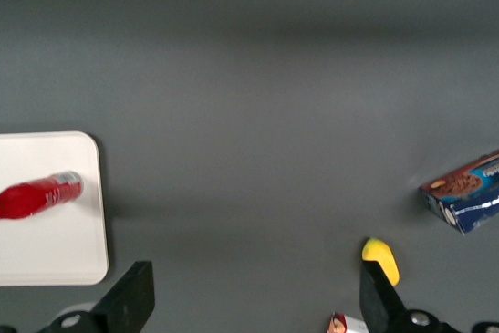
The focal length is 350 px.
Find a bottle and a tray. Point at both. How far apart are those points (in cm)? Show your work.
Bottle: at (29, 197), depth ≈ 49.0 cm
Tray: at (46, 247), depth ≈ 61.3 cm
Difference across the image ≈ 12.0 cm
Depth difference = 61.3 - 49.0 = 12.3 cm
Total distance = √(difference across the image² + depth difference²) = √(12.0² + 12.3²) = 17.2 cm
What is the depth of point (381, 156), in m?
0.58
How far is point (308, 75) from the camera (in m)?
0.57
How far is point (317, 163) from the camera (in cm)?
58.1
